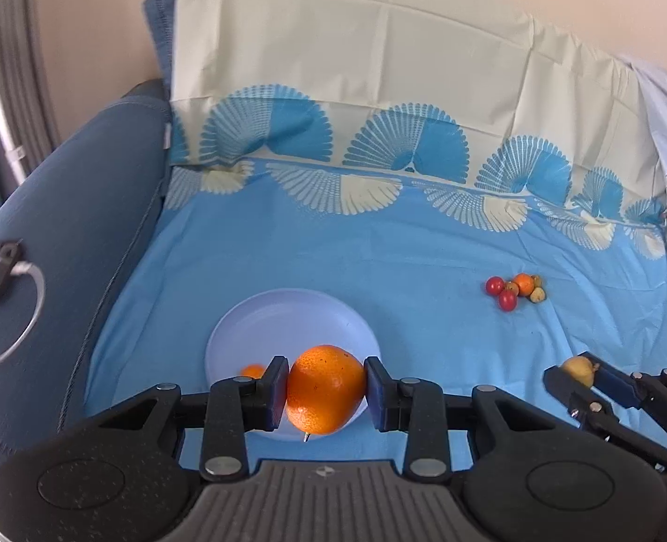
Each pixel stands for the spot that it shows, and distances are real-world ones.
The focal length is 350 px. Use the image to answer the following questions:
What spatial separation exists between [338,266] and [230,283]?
157 mm

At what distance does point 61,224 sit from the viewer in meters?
0.313

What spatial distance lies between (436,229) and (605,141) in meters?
0.591

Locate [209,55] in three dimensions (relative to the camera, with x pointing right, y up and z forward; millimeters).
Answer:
(-220, 390, 511)

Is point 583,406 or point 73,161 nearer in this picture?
point 583,406

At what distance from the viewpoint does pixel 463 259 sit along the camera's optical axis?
0.553 m

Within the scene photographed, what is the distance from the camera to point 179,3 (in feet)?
1.509

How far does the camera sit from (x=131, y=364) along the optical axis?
351 mm

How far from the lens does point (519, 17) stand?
50.0cm

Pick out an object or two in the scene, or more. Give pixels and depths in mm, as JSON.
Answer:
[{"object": "orange fruit", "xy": [323, 389], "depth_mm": 125}, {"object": "sheet", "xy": [408, 258], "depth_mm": 539}, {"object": "plate", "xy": [263, 314], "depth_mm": 421}]

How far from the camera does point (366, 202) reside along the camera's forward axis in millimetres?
625

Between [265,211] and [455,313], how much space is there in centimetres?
34.4

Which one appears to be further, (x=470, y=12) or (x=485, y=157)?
(x=485, y=157)

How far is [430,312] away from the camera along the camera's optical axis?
46.9cm

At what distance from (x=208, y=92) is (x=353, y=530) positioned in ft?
2.166

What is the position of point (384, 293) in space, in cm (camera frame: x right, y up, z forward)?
(7.1, -3.1, 48.5)

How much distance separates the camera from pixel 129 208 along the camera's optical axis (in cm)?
44.8

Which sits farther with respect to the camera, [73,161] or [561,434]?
[73,161]
